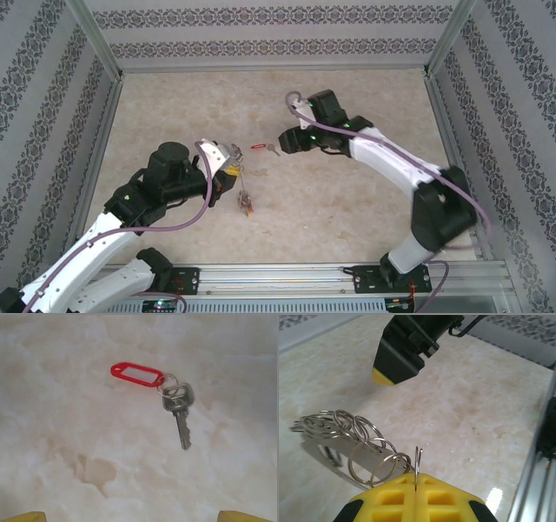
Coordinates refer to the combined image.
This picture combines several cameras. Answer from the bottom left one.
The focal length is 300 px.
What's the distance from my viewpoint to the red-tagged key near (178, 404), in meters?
Looks like 0.245 meters.
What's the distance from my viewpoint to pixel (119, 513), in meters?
Looks like 0.242 meters.
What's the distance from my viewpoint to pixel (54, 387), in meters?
Looks like 0.285 meters.
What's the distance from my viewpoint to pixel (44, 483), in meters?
Looks like 0.267 meters.
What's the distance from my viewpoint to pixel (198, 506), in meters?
Looks like 0.226 meters.
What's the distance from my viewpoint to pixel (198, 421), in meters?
Looks like 0.238 meters.
